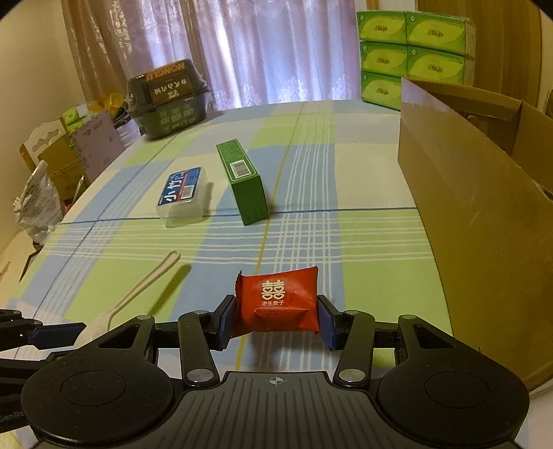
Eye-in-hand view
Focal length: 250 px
the red candy packet z-depth - 0.135 m
cardboard box (x, y) - (484, 225)
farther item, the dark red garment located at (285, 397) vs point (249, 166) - dark red garment not found
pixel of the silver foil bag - silver foil bag not found
